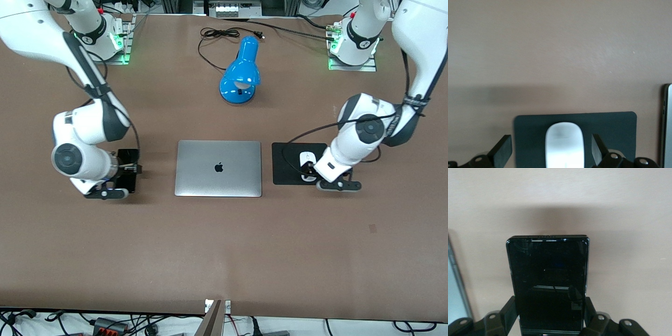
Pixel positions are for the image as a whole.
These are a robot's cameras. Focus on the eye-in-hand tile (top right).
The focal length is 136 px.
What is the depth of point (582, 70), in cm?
21.7
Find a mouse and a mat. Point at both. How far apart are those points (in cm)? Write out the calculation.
Mouse: at (564, 141), depth ≈ 20.9 cm
Mat: at (530, 140), depth ≈ 22.2 cm
Gap across the image ≈ 5.6 cm
Depth gap = 22.2 − 20.9 = 1.3 cm
Total distance = √(gap across the image² + depth gap²) = √(5.6² + 1.3²) = 5.7 cm
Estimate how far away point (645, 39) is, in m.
0.219
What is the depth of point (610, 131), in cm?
22.9
